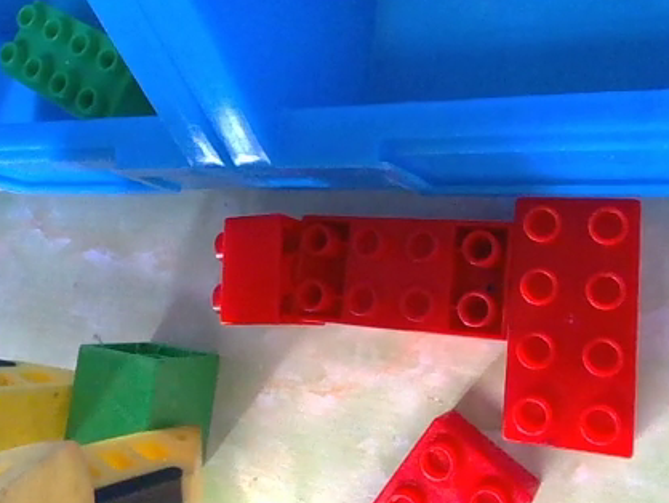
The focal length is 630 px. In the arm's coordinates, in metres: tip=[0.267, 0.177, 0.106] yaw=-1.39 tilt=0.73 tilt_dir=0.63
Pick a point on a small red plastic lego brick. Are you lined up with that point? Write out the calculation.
Small red plastic lego brick: at (453, 500)
Going straight down, the gripper lands at: (492, 417)
Error right in the picture ≈ -0.011 m
Error up in the picture ≈ -0.021 m
Picture right, in the arm's axes = (cos(yaw), sin(yaw)) = (cos(-1.39), sin(-1.39)) = (0.180, -0.984)
Picture up, in the arm's axes = (-sin(yaw), cos(yaw)) = (0.984, 0.180)
Move = error right · picture right + error up · picture up = -0.011 · (0.180, -0.984) + (-0.021) · (0.984, 0.180) = (-0.023, 0.007) m
Goal = tip + move = (0.267, 0.177) + (-0.023, 0.007) = (0.244, 0.184) m
Distance to move = √((-0.023)² + 0.007²) = 0.024 m
Lined up (within 0.02 m)? 0.024 ≥ 0.02, so no
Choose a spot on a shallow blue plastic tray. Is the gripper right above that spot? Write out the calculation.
Shallow blue plastic tray: at (335, 10)
Going straight down, the gripper lands at: (492, 417)
Error right in the picture ≈ -0.035 m
Error up in the picture ≈ 0.114 m
Picture right, in the arm's axes = (cos(yaw), sin(yaw)) = (cos(-1.39), sin(-1.39)) = (0.180, -0.984)
Picture up, in the arm's axes = (-sin(yaw), cos(yaw)) = (0.984, 0.180)
Move = error right · picture right + error up · picture up = -0.035 · (0.180, -0.984) + 0.114 · (0.984, 0.180) = (0.106, 0.055) m
Goal = tip + move = (0.267, 0.177) + (0.106, 0.055) = (0.373, 0.232) m
Distance to move = √(0.106² + 0.055²) = 0.119 m
Lined up (within 0.02 m)? 0.119 ≥ 0.02, so no
